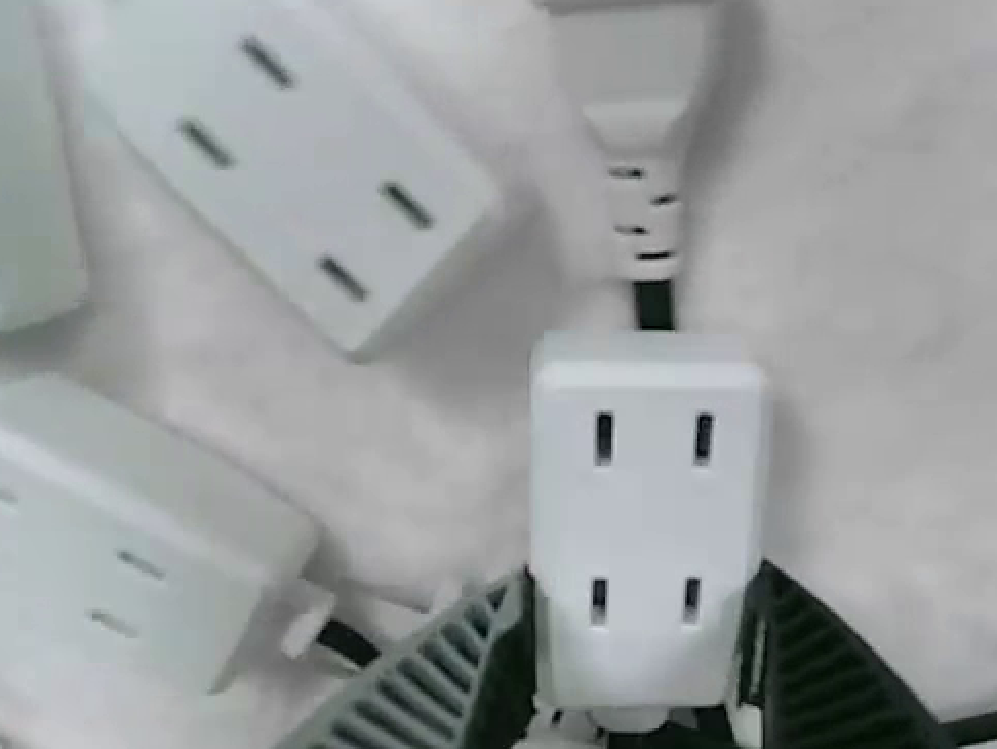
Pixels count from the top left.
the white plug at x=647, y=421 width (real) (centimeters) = 2.9
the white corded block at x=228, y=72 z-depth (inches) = 4.4
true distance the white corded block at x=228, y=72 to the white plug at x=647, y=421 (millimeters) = 64
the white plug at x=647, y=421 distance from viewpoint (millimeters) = 113
